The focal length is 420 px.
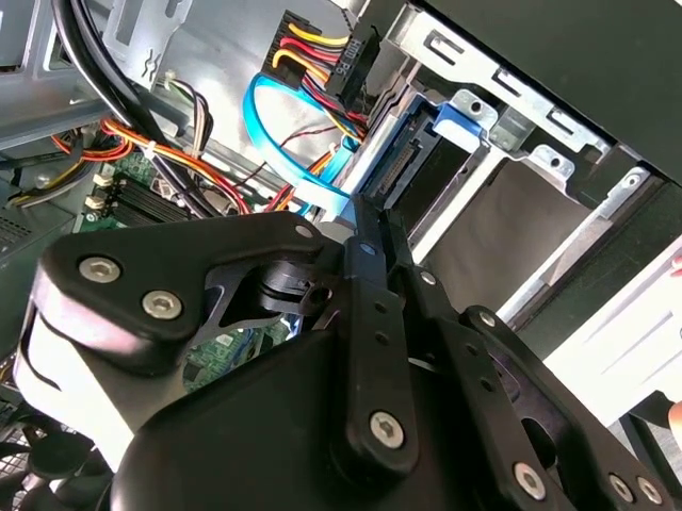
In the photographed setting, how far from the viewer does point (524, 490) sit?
0.06 metres

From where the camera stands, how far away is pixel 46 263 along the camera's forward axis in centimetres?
6.9

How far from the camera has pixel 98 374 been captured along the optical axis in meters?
0.07

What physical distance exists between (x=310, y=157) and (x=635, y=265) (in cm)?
22.4

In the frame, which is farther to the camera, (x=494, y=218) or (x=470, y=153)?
(x=494, y=218)

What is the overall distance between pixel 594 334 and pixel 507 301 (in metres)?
0.26

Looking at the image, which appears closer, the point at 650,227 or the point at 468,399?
the point at 468,399

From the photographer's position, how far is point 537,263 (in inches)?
6.76

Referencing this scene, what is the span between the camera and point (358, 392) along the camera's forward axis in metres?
0.07

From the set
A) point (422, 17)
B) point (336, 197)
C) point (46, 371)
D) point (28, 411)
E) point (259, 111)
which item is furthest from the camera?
point (28, 411)

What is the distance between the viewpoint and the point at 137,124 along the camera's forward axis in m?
0.21

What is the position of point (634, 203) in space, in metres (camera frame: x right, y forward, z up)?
(0.101, 0.143, 0.017)

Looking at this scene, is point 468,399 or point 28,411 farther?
point 28,411

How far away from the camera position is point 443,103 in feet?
0.47

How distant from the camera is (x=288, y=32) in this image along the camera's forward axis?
0.475 ft

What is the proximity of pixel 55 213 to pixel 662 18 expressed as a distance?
0.38 metres

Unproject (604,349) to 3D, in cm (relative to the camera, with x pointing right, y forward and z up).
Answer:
(23.9, 37.7, -8.7)

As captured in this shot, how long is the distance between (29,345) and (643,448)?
0.99 meters

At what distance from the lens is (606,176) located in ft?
0.46

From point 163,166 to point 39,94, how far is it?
0.214 feet

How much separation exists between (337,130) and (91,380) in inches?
10.41

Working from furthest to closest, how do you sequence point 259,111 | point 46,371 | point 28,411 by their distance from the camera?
point 28,411
point 259,111
point 46,371

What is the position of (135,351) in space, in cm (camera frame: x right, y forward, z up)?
(-3.3, 6.8, -1.6)
